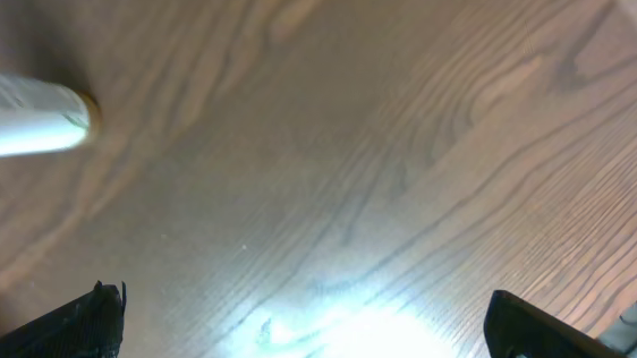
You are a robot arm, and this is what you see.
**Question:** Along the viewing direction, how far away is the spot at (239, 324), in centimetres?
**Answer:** approximately 34.2 centimetres

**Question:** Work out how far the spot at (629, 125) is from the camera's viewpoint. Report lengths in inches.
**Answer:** approximately 15.0 inches

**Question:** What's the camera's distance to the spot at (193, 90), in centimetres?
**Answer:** approximately 31.4 centimetres

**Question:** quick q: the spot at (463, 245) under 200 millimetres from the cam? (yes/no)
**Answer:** no

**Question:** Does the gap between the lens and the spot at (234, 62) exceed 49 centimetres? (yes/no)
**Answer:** no

